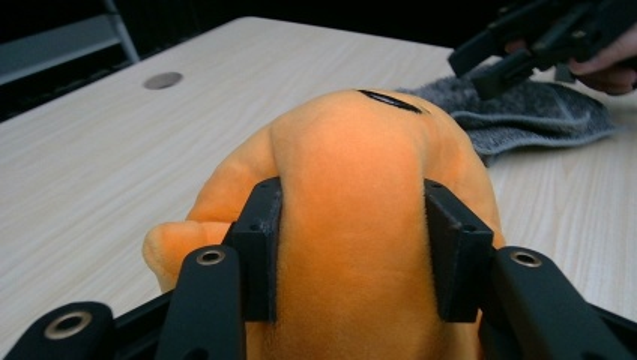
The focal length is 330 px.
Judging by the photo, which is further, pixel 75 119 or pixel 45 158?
pixel 75 119

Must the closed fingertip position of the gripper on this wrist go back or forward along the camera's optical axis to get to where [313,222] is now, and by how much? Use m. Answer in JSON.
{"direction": "back", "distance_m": 0.029}

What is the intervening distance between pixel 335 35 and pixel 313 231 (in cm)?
48.4

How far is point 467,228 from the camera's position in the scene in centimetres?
7.4

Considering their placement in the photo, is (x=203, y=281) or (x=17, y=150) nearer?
(x=203, y=281)

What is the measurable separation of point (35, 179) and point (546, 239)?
16.46 inches

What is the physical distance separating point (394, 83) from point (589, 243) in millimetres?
248

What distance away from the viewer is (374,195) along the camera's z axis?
8.5cm

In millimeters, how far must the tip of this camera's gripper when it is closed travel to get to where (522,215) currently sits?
179

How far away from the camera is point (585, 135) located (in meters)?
0.276

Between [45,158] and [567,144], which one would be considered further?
[45,158]

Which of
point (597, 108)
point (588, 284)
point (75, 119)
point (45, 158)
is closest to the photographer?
point (588, 284)

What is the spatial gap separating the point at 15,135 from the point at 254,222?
42.2 cm

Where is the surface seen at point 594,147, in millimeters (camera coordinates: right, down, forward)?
(237, -28, 278)

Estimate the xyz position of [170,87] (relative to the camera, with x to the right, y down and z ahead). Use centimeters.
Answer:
(-18.7, -11.7, 41.0)

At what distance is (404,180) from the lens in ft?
0.287

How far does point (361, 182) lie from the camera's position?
85 millimetres

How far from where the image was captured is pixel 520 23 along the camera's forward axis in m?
0.267

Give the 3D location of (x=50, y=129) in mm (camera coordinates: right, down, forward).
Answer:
(-295, -56, 356)

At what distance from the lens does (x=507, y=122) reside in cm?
27.2

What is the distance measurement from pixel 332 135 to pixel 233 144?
0.239 metres

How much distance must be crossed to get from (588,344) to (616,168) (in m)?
0.293

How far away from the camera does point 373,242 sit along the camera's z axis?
83 millimetres

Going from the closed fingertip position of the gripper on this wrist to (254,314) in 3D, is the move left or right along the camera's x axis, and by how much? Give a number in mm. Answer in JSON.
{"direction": "left", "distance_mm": 25}

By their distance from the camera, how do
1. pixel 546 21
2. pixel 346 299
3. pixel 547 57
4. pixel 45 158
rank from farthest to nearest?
pixel 45 158 > pixel 546 21 > pixel 547 57 > pixel 346 299

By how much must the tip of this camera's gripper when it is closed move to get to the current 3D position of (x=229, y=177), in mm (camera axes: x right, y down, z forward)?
(-42, -8, 5)

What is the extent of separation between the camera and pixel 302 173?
0.089 meters
